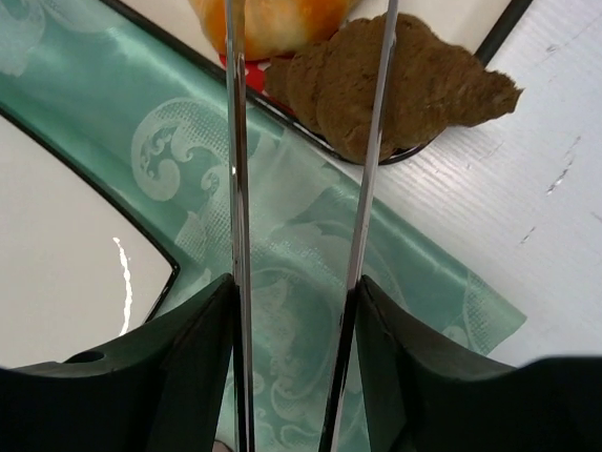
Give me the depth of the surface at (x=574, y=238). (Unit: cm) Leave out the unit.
22.4
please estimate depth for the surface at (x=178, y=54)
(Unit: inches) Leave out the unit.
9.5
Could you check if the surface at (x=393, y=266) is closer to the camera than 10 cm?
no
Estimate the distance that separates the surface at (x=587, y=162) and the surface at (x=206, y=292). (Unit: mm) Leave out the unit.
215
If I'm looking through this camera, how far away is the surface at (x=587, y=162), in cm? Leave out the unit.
21.9
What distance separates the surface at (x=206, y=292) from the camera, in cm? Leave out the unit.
12.3
